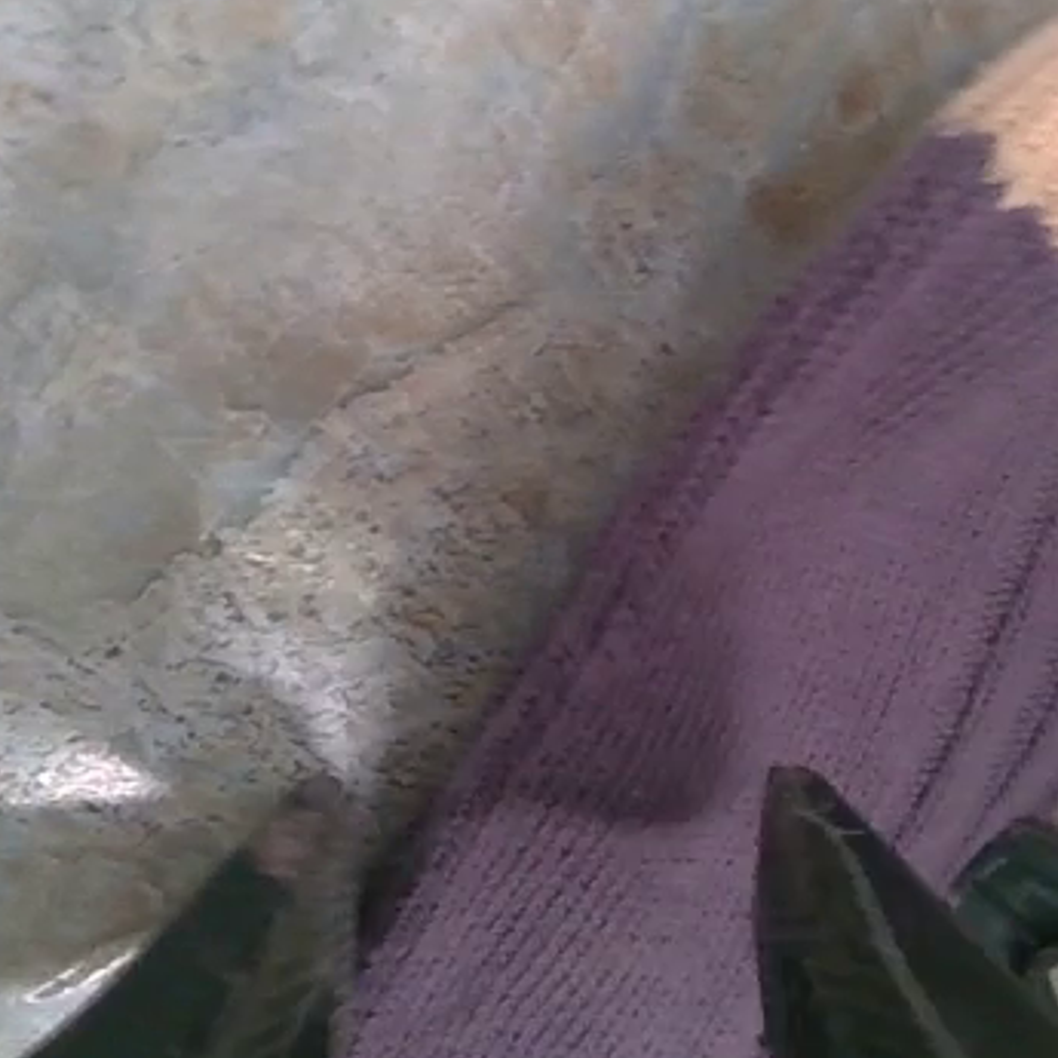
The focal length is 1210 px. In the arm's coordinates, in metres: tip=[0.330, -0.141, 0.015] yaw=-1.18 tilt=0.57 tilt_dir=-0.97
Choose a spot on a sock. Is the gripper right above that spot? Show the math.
Sock: at (900, 571)
Going straight down, the gripper lands at: (554, 834)
Error right in the image ≈ 0.034 m
Error up in the image ≈ 0.015 m
Image right, in the arm's axes = (cos(yaw), sin(yaw)) = (cos(-1.18), sin(-1.18)) = (0.381, -0.925)
Image up, in the arm's axes = (-sin(yaw), cos(yaw)) = (0.925, 0.381)
Move = error right · image right + error up · image up = 0.034 · (0.381, -0.925) + 0.015 · (0.925, 0.381) = (0.027, -0.026) m
Target = tip + move = (0.330, -0.141) + (0.027, -0.026) = (0.357, -0.167) m
Length of the move = √(0.027² + (-0.026)²) = 0.037 m
Lined up (within 0.02 m)? 0.037 ≥ 0.02, so no
